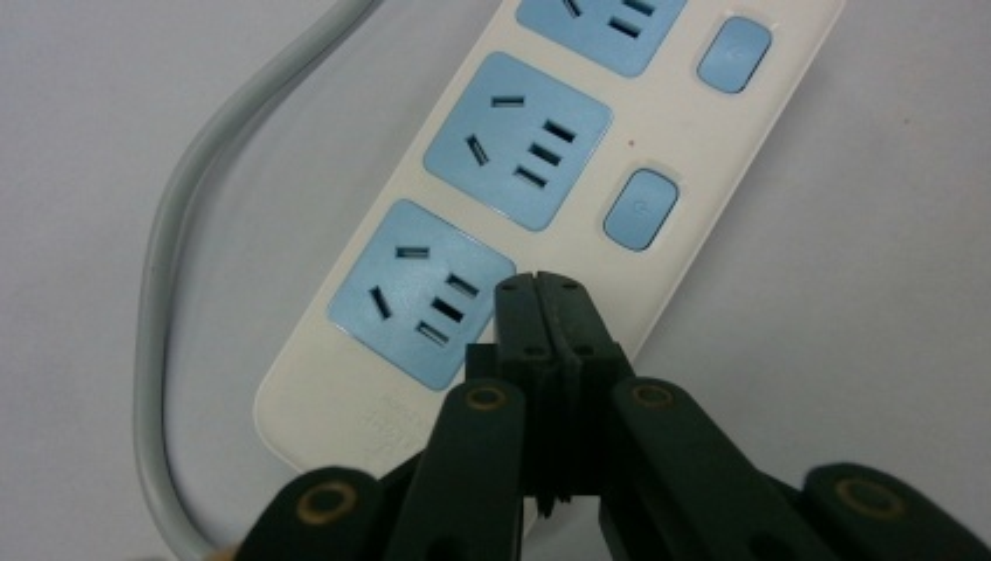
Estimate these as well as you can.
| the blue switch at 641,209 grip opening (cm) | 1.1 |
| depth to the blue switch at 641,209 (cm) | 11.3 |
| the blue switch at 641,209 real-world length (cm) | 1.8 |
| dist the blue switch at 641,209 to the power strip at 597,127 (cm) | 2.2 |
